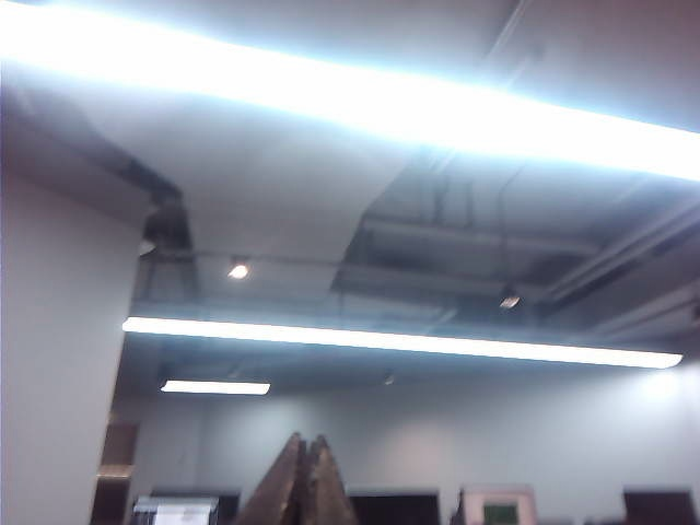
Input: Estimate how far from the lens pixel (x=529, y=114) is. Measure in mm.
Output: 1073 mm
